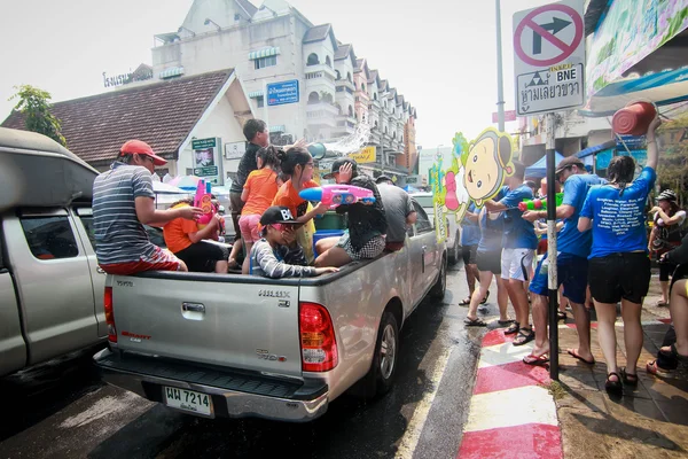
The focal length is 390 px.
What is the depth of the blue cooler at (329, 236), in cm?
434.8
